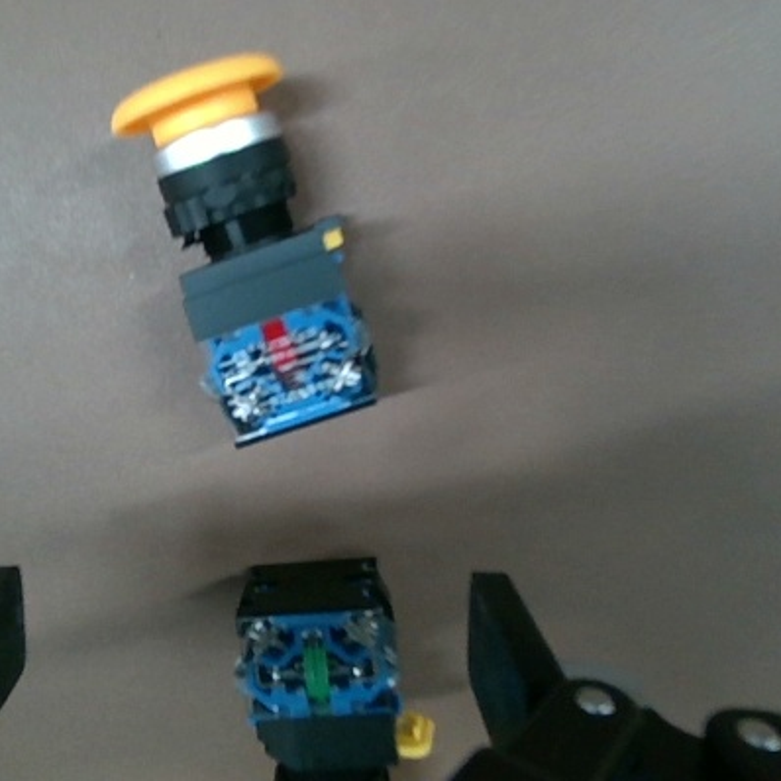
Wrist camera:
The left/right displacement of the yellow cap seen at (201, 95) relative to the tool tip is 10 millimetres left.
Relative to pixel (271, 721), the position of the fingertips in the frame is higher.
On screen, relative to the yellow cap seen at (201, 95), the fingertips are lower.
